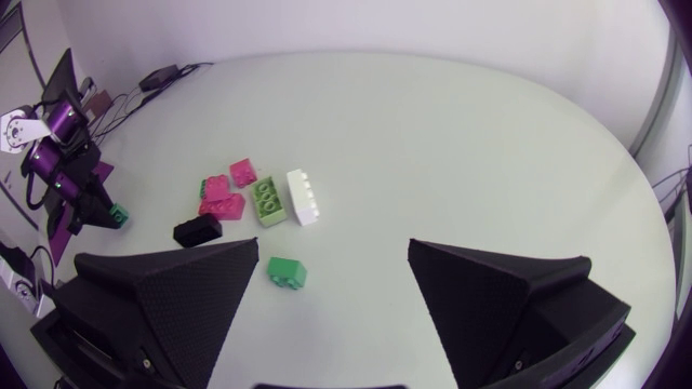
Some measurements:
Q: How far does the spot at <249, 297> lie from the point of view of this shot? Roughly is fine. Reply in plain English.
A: Somewhere near 235 millimetres.
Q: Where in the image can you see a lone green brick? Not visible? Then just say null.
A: <288, 271>
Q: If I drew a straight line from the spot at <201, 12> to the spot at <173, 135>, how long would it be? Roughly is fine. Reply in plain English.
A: 532 millimetres or so.
